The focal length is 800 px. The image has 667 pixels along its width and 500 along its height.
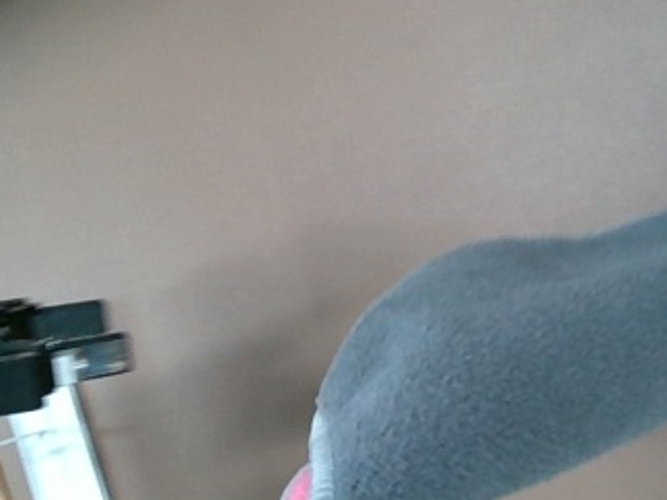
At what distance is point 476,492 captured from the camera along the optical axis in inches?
6.49

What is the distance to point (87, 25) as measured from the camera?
2.653 ft

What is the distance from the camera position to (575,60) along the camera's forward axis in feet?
1.828

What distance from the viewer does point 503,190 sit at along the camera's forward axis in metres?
0.591

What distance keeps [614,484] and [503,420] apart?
1.446 ft

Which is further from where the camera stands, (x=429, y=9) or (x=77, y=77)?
(x=77, y=77)

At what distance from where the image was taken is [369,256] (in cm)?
65.4

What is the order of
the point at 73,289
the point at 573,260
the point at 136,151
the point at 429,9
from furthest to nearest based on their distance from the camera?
the point at 73,289 > the point at 136,151 > the point at 429,9 > the point at 573,260

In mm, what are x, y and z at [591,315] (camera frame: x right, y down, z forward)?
(63, 16, 192)

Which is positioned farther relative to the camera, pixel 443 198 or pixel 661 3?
pixel 443 198

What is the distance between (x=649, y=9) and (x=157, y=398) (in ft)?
1.830

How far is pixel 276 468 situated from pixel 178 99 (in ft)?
1.151

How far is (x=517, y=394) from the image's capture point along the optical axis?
0.174 metres

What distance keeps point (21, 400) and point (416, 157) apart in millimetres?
339

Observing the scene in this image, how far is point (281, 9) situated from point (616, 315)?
0.551 meters

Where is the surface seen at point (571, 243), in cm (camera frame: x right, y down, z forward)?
(7.7, -0.2, 25.4)

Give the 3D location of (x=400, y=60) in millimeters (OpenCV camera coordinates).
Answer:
(53, -148, 630)

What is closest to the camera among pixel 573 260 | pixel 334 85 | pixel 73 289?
pixel 573 260

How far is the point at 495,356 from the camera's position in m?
0.178

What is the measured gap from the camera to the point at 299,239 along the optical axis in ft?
2.264

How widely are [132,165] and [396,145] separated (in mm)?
288

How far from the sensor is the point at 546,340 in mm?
184

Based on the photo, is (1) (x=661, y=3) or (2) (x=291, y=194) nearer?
(1) (x=661, y=3)
